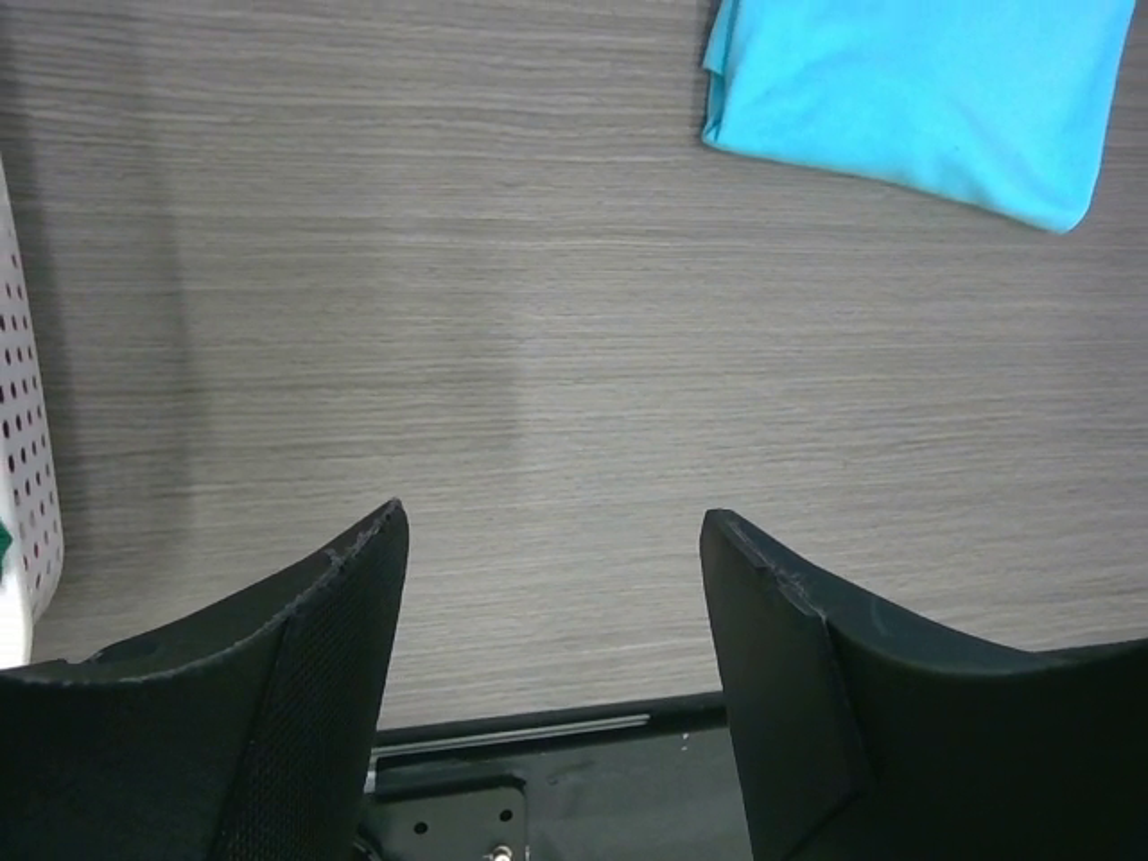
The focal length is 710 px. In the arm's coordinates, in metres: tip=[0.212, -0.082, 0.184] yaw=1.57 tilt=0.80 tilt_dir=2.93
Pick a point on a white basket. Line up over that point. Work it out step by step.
White basket: pixel (29, 503)
Where the gripper would land: (482, 436)
Offset right in the picture ≈ -0.163 m
Offset up in the picture ≈ -0.016 m
Picture right, in the arm's axes = (cos(yaw), sin(yaw)) = (cos(1.57), sin(1.57)) = (0.001, 1.000)
Picture up, in the arm's axes = (-sin(yaw), cos(yaw)) = (-1.000, 0.001)
Move = offset right * picture right + offset up * picture up = -0.163 * (0.001, 1.000) + (-0.016) * (-1.000, 0.001) = (0.016, -0.163) m
New position = tip + move = (0.212, -0.082) + (0.016, -0.163) = (0.228, -0.245) m
Length of the move = sqrt(0.016^2 + (-0.163)^2) = 0.164 m
Lined up to begin with (within 0.02 m)? 0.164 >= 0.02, so no
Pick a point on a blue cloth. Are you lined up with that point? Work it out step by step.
Blue cloth: pixel (962, 99)
Where the gripper would land: (482, 436)
Offset right in the picture ≈ 0.233 m
Offset up in the picture ≈ 0.160 m
Picture right, in the arm's axes = (cos(yaw), sin(yaw)) = (cos(1.57), sin(1.57)) = (0.001, 1.000)
Picture up, in the arm's axes = (-sin(yaw), cos(yaw)) = (-1.000, 0.001)
Move = offset right * picture right + offset up * picture up = 0.233 * (0.001, 1.000) + 0.160 * (-1.000, 0.001) = (-0.160, 0.233) m
New position = tip + move = (0.212, -0.082) + (-0.160, 0.233) = (0.052, 0.151) m
Length of the move = sqrt((-0.160)^2 + 0.233^2) = 0.283 m
Lined up (within 0.02 m)? 0.283 >= 0.02, so no
